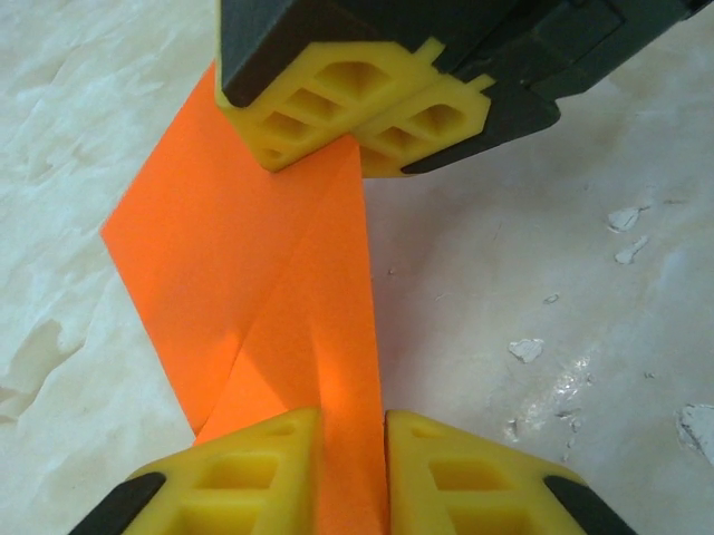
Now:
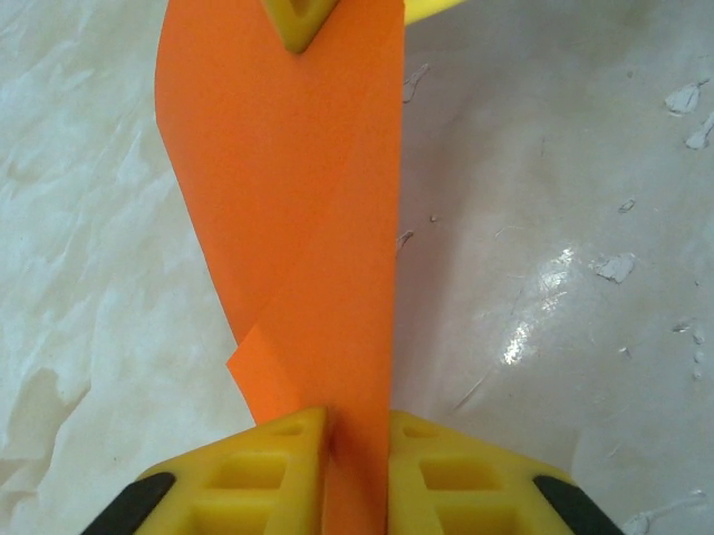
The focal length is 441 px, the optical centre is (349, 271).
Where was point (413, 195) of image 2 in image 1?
[380, 248]
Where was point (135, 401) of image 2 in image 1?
[114, 365]
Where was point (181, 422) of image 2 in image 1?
[144, 392]
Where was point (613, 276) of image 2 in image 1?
[522, 356]
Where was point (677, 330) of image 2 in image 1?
[561, 416]
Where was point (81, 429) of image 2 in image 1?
[66, 378]
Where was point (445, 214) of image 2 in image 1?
[402, 270]
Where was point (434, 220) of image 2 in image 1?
[391, 273]
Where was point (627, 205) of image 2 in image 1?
[551, 298]
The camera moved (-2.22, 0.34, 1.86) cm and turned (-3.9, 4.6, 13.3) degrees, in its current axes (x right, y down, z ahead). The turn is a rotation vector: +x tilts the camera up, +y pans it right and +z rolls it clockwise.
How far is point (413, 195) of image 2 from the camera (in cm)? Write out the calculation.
Match in image 1: (380, 248)
Lens distortion: small
Without the rotation = (380, 248) rotated by (3.9, -4.6, -13.3) degrees = (335, 216)
Shift in x = 335 - 413 = -78 px
Pixels from centre = 335 - 349 = -14 px
Depth = (focal length * move right - pixels from centre * move ahead) / shift = (441 * (-2.22) - (-14) * 1.86) / (-78) = (-979.02 - (-26.04)) / (-78) = -952.98 / (-78) = 12.2 cm
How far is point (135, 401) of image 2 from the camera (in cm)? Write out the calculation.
Match in image 1: (114, 365)
Lens distortion: small
Without the rotation = (114, 365) rotated by (3.9, -4.6, -13.3) degrees = (97, 395)
Shift in x = 97 - 135 = -38 px
Pixels from centre = 97 - 349 = -252 px
Depth = (focal length * move right - pixels from centre * move ahead) / shift = (441 * (-2.22) - (-252) * 1.86) / (-38) = (-979.02 - (-468.72)) / (-38) = -510.3 / (-38) = 13.4 cm
